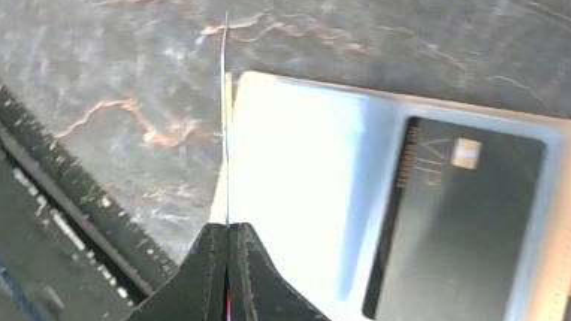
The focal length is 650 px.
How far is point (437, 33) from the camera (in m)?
0.267
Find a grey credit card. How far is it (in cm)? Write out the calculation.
Pixel: (468, 169)
Edge pixels: (385, 218), (522, 251)
Span in the image = √((522 − 385)² + (251 − 218)²) = 141 px
True span ≈ 5.4 cm
Depth = focal length × true span ÷ span in the image = 650 × 5.4 ÷ 141 = 24.9 cm
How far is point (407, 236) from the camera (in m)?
0.267
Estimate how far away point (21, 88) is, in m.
0.420
